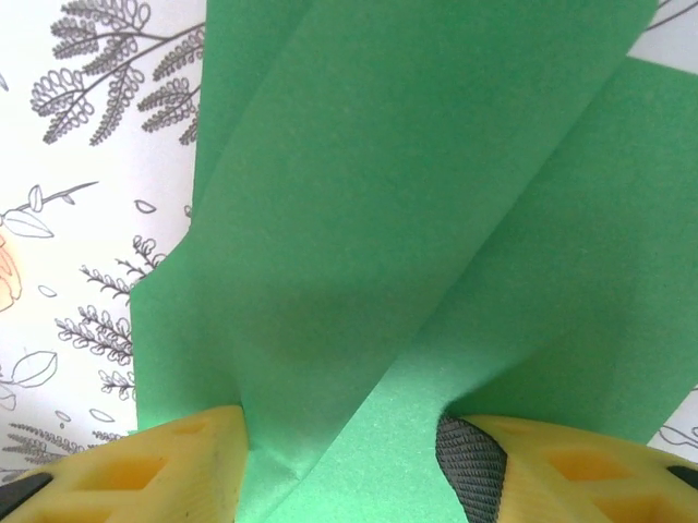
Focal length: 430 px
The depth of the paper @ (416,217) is 6.8 cm.
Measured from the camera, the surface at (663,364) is 7.2 cm away.
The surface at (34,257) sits 9.3 cm from the camera.
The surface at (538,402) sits 8.0 cm from the camera.
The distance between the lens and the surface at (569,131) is 6.1 cm.
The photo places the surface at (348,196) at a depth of 6.8 cm.
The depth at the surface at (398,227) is 6.9 cm.
